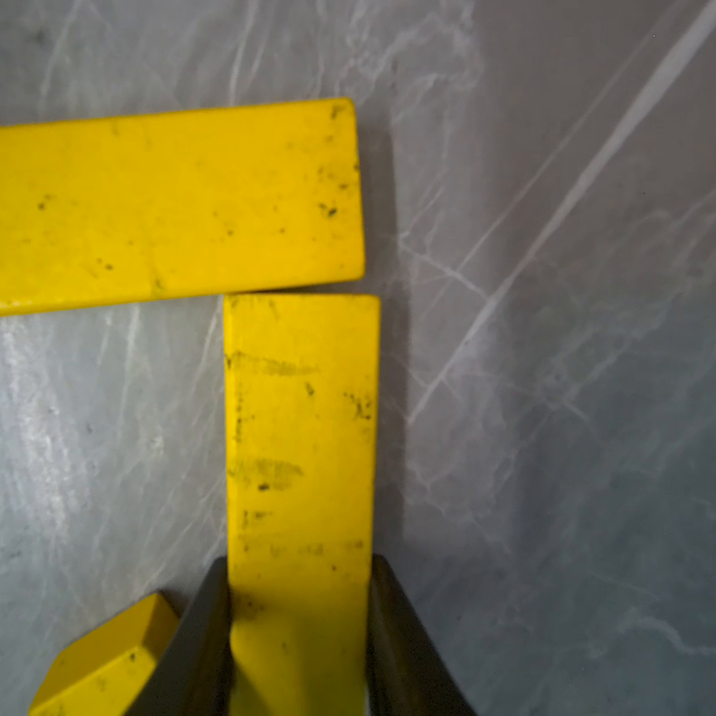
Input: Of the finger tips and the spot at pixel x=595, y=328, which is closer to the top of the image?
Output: the spot at pixel x=595, y=328
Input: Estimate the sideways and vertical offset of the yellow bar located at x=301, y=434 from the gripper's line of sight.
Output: 0 millimeters left and 39 millimeters up
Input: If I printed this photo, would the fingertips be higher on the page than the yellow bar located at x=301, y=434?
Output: no
